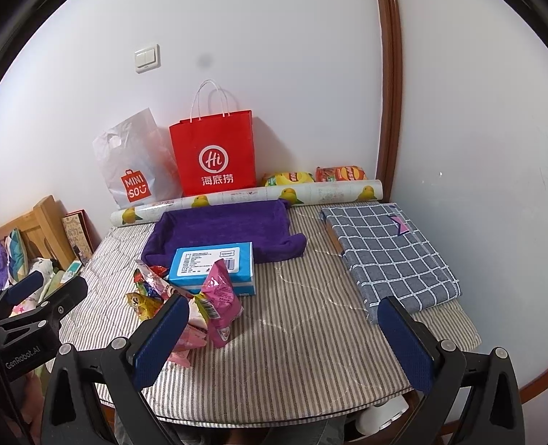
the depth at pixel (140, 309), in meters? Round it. 0.31 m.
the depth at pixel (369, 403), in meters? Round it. 0.21 m.
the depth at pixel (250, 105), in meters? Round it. 0.63 m.
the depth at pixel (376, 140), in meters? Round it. 0.73 m.
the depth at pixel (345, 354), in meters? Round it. 0.28 m.
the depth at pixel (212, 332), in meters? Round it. 0.29 m.
